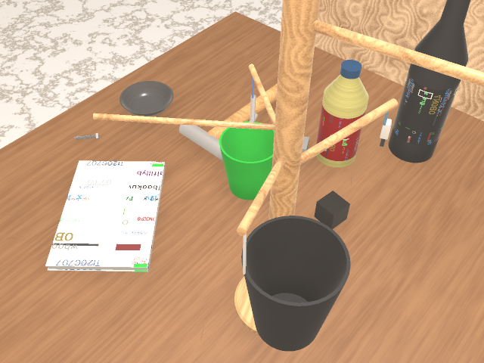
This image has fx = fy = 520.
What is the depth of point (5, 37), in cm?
287.5
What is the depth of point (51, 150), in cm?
89.2
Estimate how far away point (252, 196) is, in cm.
80.8
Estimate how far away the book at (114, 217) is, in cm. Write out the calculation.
Physical size ≈ 14.5 cm
Edge pixels: (63, 209), (156, 224)
Apparent size = √((156 - 63)² + (224 - 209)²) = 94 px
Depth = focal length · physical size / apparent size = 520 · 14.5 / 94 = 80.2 cm
